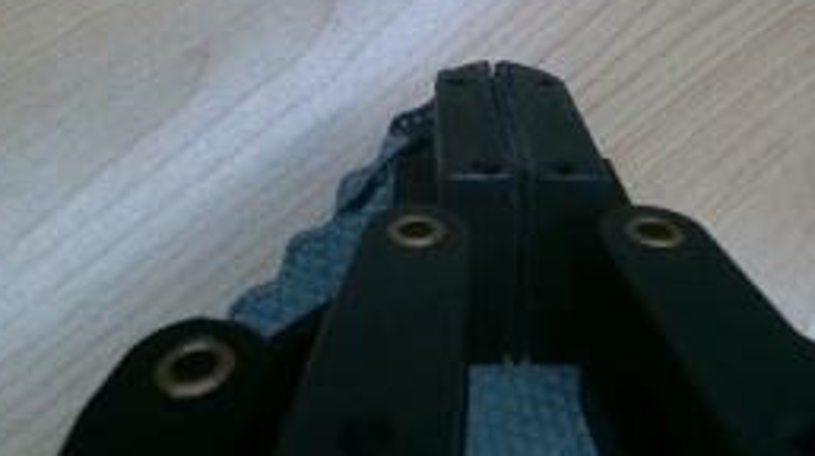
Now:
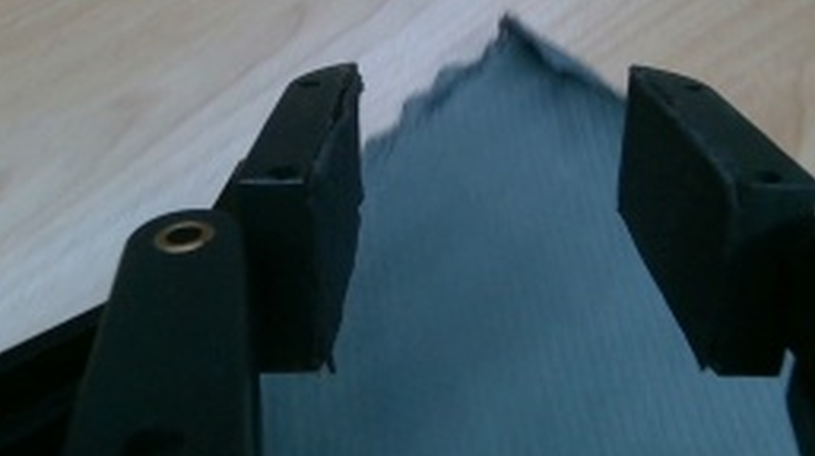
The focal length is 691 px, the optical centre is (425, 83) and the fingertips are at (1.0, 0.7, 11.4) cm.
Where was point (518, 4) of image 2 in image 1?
[489, 36]
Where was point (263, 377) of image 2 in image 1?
out of view
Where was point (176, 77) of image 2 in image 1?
[31, 160]
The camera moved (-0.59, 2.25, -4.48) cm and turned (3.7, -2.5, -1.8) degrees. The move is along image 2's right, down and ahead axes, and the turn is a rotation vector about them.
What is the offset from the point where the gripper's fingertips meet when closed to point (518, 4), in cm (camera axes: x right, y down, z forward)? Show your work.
Same point in image 1: (489, 36)
Lens distortion: small
With the camera's turn undone = (489, 36) rotated by (-3.7, 2.5, 1.8) degrees = (520, 83)
Disparity in y = 83 - 4 = 79 px
Pixels from centre = 83 - 83 = 0 px
Depth = (focal length * move down - pixels from centre * move ahead) / disparity = (691 * 2.25 - 0 * (-4.48)) / 79 = (1554.75 - 0) / 79 = 1554.75 / 79 = 19.7 cm
Right of the camera = (x - centre x) * depth / focal length = (518 - 425) * 19.7 / 691 = 2.7 cm
Down from the camera = (y - centre y) * depth / focal length = (4 - 83) * 19.7 / 691 = -2.3 cm
Offset = (right, down, depth) - fingertips = (2.7, -2.3, 19.7) - (1.0, 0.7, 11.4) = (1.7, -3.0, 8.3) cm
Between the fingers? no
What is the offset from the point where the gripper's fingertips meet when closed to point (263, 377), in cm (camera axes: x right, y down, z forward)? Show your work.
Same point in image 1: out of view, so can't triangulate
Estimated depth ~ 14.6 cm
Right of the camera = (x - centre x) * depth / focal length = (263 - 425) * 14.6 / 691 = -3.4 cm
Down from the camera = (y - centre y) * depth / focal length = (377 - 83) * 14.6 / 691 = 6.2 cm
Offset = (right, down, depth) - fingertips = (-3.4, 6.2, 14.6) - (1.0, 0.7, 11.4) = (-4.4, 5.5, 3.2) cm
Between the fingers? no
